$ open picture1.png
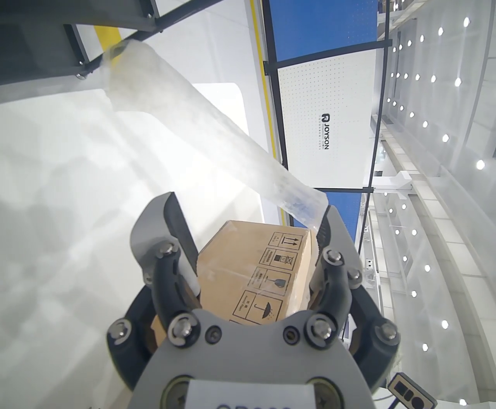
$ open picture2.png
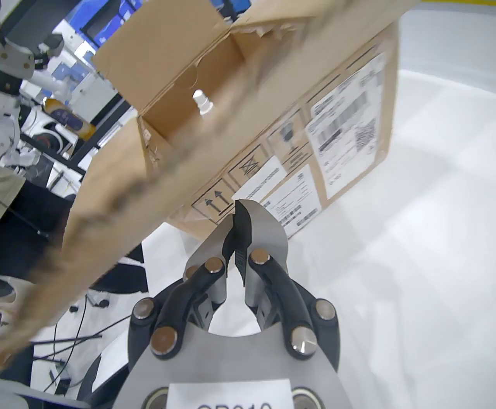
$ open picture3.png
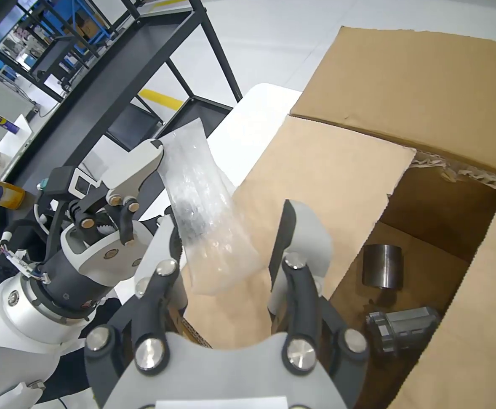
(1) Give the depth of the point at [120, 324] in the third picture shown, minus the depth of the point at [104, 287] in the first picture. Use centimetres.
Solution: -11
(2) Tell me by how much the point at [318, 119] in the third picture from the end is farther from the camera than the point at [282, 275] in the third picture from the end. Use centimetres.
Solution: 184
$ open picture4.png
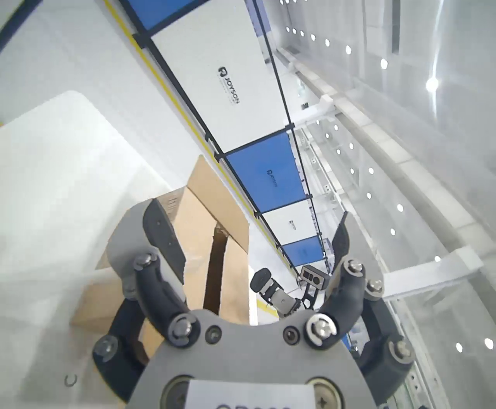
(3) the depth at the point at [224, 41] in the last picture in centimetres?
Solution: 175
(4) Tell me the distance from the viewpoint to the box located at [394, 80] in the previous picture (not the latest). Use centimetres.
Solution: 18
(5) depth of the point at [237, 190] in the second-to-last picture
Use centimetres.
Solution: 21
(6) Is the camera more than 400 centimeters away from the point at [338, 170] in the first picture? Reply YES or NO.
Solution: NO
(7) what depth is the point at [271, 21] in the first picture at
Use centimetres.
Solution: 172
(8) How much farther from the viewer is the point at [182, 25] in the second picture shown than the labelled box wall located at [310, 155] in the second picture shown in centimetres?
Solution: 12
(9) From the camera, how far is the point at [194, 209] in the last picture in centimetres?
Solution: 38
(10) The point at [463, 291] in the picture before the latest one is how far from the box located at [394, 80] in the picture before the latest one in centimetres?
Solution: 18
